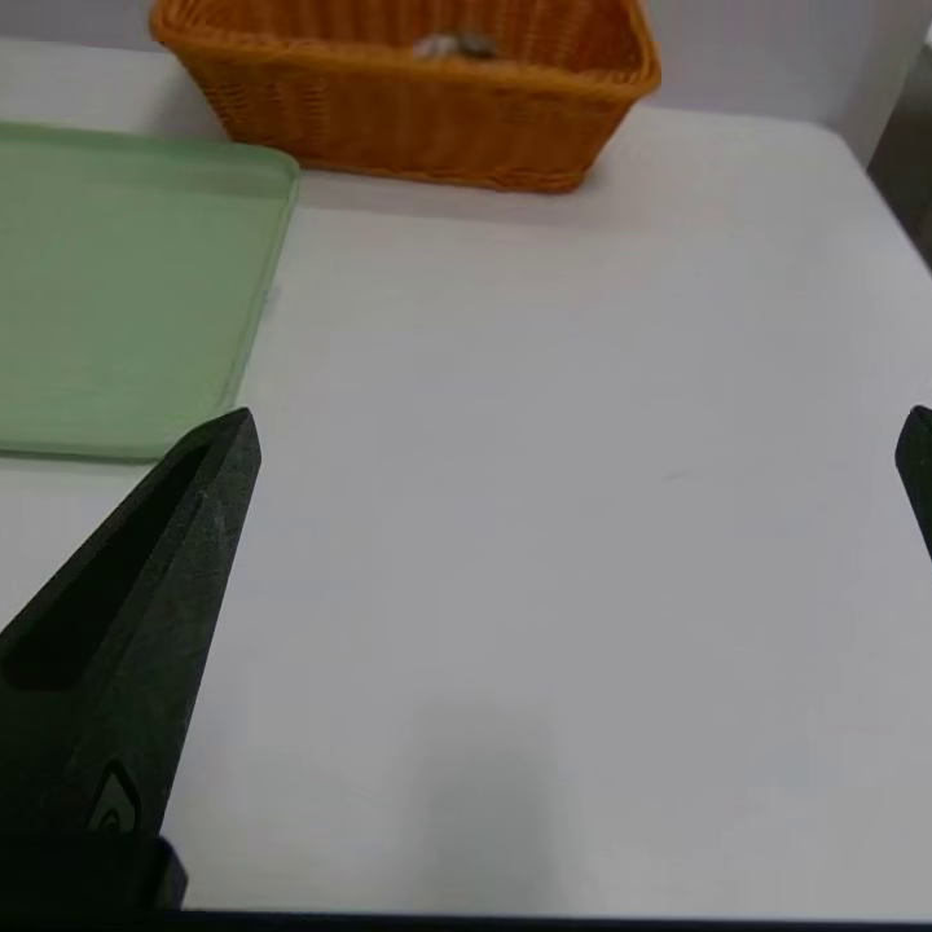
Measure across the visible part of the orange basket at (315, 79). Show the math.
True size ~ 24.8 cm
Edges: (206, 95), (641, 95)
Size in pixels = 641 - 206 = 435 px
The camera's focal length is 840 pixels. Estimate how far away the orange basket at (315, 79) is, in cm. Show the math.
Depth = focal length * true size / size in pixels = 840 * 24.8 / 435 = 47.9 cm
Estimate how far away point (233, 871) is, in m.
0.25
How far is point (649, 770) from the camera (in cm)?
28.2
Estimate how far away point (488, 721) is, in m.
0.29
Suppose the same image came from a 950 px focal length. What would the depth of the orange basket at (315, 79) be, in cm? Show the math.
Depth = focal length * true size / size in pixels = 950 * 24.8 / 435 = 54.2 cm
